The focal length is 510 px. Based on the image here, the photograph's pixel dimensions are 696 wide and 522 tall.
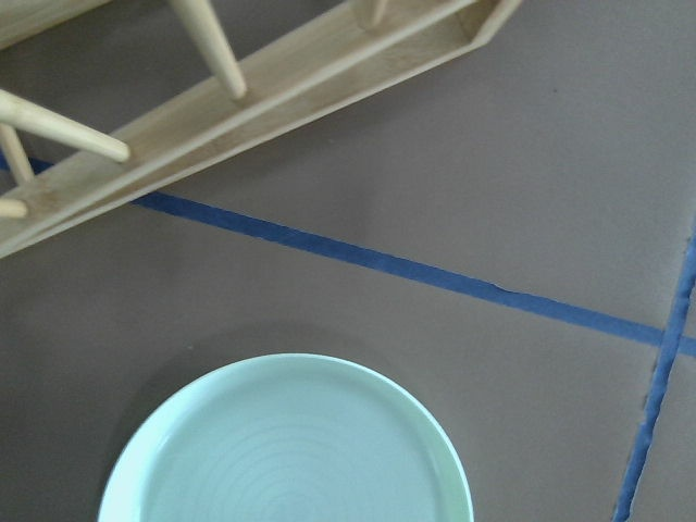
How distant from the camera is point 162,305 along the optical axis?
0.905 feet

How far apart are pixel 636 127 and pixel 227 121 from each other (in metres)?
0.22

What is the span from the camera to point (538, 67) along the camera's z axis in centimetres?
27.7

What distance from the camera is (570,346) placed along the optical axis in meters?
0.28

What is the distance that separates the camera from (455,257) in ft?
0.92

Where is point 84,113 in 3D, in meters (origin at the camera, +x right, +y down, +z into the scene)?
(-0.141, -0.080, 0.270)

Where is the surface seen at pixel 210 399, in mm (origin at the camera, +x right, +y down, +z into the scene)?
(-75, 73, 273)

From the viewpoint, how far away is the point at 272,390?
276 mm

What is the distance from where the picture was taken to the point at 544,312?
282 mm

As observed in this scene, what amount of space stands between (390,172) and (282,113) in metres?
0.07

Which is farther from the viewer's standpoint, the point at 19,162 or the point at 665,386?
the point at 665,386

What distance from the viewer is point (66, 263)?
27.2 centimetres

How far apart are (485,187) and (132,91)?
0.650ft

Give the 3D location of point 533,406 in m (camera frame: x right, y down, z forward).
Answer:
(0.103, 0.079, 0.282)

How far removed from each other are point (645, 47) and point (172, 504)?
363 mm

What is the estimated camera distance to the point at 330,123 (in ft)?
0.90

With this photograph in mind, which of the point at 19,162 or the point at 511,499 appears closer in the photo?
the point at 19,162

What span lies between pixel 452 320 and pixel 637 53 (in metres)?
0.18

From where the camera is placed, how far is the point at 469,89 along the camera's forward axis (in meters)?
0.28

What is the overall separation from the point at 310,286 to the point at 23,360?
0.531 ft
